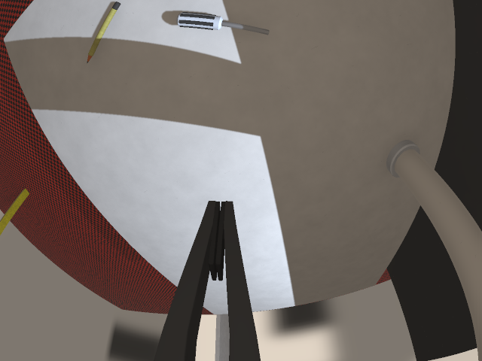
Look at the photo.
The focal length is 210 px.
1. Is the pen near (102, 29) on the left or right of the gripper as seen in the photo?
Left.
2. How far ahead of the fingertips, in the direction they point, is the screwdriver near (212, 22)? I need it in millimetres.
214mm.
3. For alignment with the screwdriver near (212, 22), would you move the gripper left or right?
Left.
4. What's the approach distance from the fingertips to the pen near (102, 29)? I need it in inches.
8.7in.
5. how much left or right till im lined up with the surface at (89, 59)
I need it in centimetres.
23.5cm to the left.
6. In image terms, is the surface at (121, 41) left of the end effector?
Yes.
